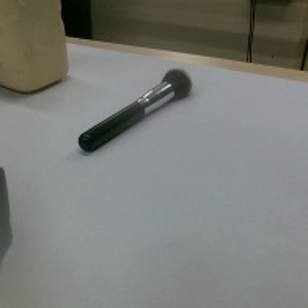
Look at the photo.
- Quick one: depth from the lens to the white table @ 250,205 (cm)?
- The white table @ 250,205 sits about 23.8 cm away.
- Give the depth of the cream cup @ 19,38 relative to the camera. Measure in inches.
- The cream cup @ 19,38 sits about 14.4 in away.
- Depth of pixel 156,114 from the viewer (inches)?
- That's 14.0 in.
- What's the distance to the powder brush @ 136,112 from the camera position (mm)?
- Roughly 330 mm from the viewpoint.
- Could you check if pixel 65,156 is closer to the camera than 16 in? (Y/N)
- Y
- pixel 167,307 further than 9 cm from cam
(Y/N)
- Y
